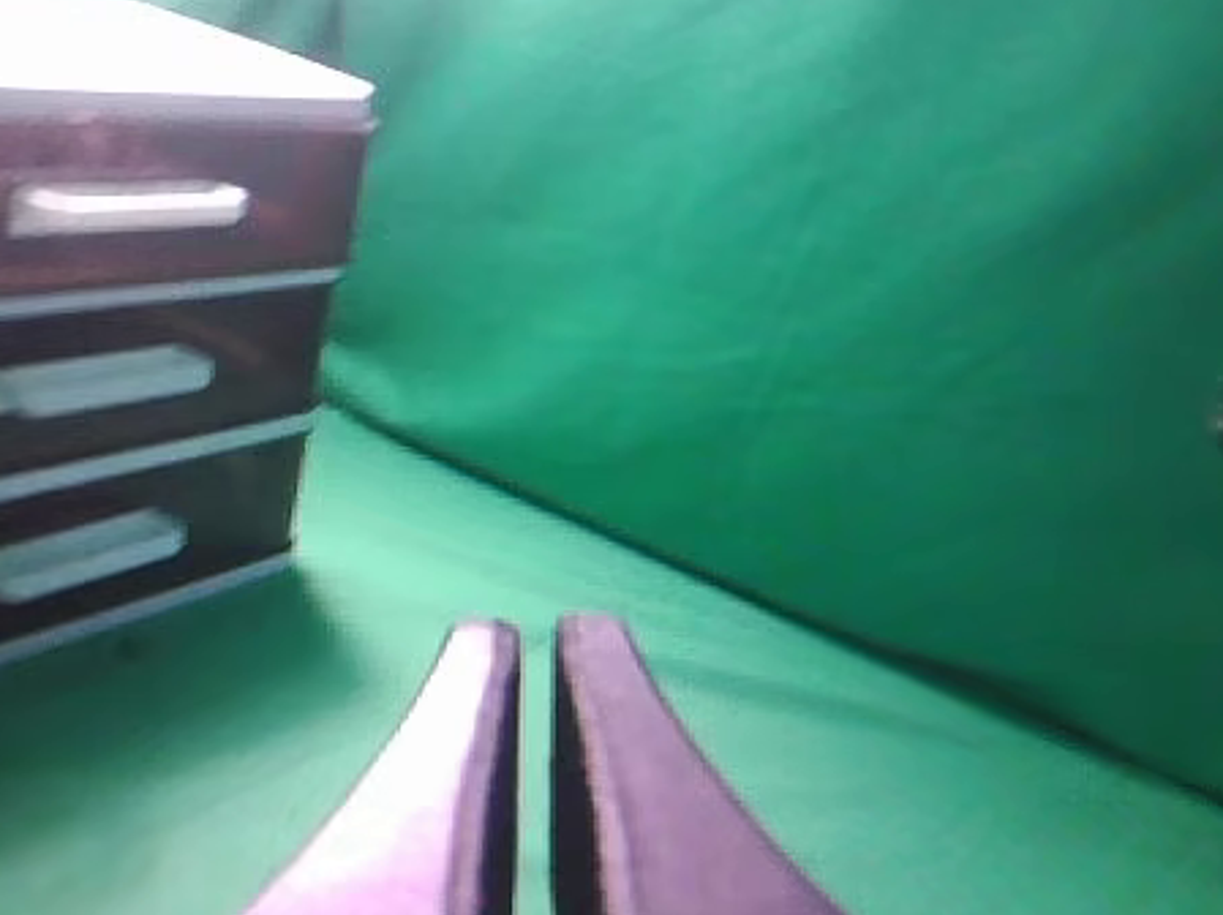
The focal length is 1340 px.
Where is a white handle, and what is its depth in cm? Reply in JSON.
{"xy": [44, 208], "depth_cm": 55.9}
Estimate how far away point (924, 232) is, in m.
0.742
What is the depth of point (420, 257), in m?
0.958
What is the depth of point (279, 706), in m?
0.662
